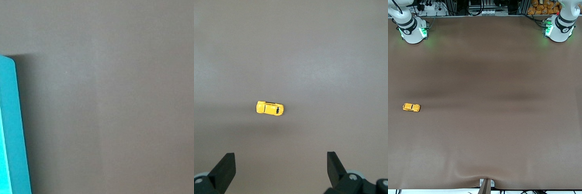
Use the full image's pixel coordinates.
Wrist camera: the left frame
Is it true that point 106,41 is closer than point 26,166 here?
Yes

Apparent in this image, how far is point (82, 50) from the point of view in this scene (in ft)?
2.022

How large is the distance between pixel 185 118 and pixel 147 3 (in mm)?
235

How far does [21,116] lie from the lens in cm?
64.8

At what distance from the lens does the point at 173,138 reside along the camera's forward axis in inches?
23.37

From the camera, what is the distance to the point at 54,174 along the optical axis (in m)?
0.645

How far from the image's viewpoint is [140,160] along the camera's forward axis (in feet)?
1.997

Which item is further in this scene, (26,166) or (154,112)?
(26,166)

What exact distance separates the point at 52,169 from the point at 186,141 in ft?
0.941

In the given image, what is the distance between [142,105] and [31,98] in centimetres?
22.6

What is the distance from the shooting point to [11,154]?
1.893ft

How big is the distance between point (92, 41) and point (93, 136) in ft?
0.626

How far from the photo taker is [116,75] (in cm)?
60.7

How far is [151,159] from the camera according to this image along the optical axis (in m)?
0.604

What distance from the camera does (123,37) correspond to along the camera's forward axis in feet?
1.966

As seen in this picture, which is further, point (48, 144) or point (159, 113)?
point (48, 144)

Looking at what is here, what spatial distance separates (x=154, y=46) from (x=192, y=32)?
3.14 inches

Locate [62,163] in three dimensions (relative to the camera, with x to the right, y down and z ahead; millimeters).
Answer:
(-71, 140, 640)

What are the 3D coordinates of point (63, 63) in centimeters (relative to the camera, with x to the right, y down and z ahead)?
(-6.4, -6.4, 62.5)

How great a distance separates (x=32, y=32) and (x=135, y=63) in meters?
0.212

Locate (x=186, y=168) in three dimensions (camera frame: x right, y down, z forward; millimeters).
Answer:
(184, 148, 592)
